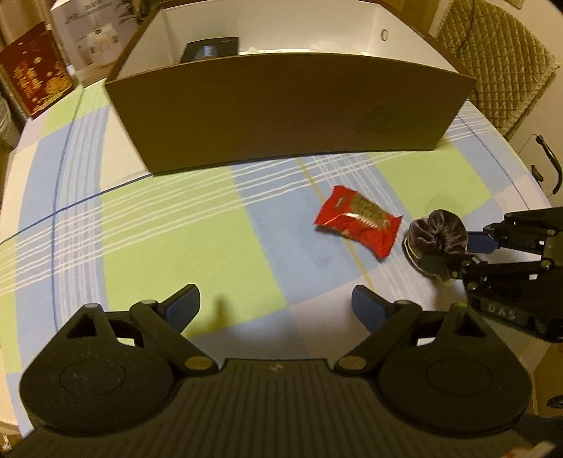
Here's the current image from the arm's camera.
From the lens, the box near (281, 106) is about 202mm away.
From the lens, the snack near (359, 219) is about 204mm away.
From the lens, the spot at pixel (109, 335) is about 64mm away.
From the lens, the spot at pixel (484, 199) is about 251mm away.
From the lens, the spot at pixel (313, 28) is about 335mm away.
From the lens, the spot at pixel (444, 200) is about 247mm away.
